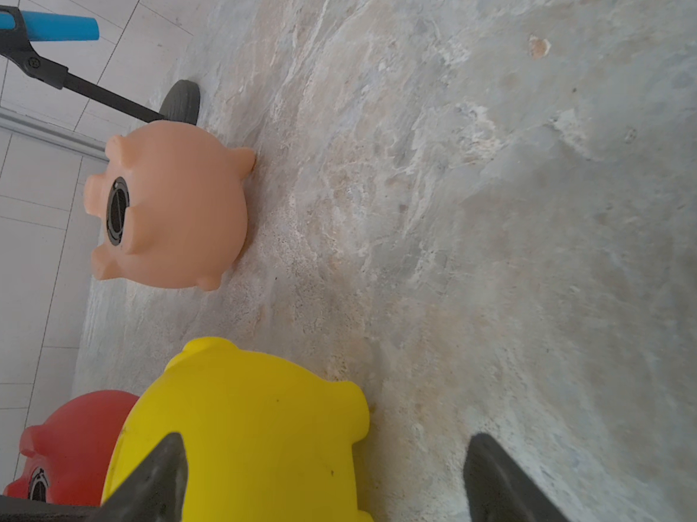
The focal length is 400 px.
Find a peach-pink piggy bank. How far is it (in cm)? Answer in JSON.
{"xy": [167, 196], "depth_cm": 25.6}
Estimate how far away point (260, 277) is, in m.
0.297
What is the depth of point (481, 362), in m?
0.160
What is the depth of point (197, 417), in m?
0.155
